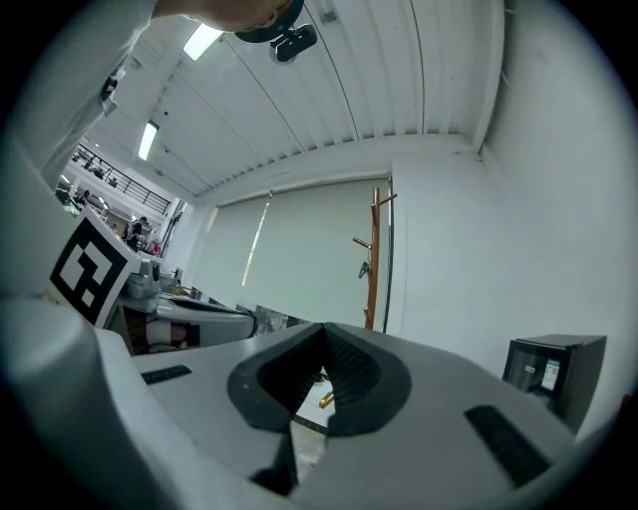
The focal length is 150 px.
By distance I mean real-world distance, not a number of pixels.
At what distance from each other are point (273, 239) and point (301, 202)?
617 mm

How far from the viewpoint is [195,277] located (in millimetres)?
2545

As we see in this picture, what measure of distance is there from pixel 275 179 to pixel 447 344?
2654 mm

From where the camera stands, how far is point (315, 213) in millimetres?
1789

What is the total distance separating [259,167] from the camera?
2251 mm

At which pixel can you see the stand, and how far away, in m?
[376,260], 0.586 m

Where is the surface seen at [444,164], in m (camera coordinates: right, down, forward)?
(1.195, -0.860, 1.126)

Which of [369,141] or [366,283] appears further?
[369,141]

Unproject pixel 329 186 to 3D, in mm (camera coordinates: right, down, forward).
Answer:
(80, -837, 1846)

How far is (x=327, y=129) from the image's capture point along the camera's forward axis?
1.487 m

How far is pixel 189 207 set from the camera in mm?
3311

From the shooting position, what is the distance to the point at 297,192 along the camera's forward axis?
2051 mm

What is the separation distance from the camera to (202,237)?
2860mm

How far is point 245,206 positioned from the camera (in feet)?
8.272

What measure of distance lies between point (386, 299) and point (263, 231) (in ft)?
5.849

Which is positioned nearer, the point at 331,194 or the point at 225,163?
the point at 331,194

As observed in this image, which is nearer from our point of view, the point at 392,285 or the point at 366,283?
the point at 392,285

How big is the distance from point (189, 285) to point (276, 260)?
8.042 ft
